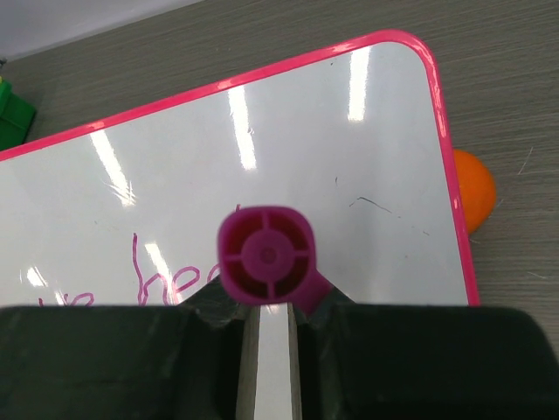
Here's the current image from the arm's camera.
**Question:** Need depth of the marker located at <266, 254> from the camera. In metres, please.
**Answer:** 0.064 m

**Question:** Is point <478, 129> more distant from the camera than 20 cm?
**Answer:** yes

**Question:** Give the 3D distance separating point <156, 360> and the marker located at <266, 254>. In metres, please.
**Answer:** 0.034 m

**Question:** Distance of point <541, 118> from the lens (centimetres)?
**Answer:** 29.1 cm

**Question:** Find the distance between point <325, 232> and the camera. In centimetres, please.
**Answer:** 19.5 cm

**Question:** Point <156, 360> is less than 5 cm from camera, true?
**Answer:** yes

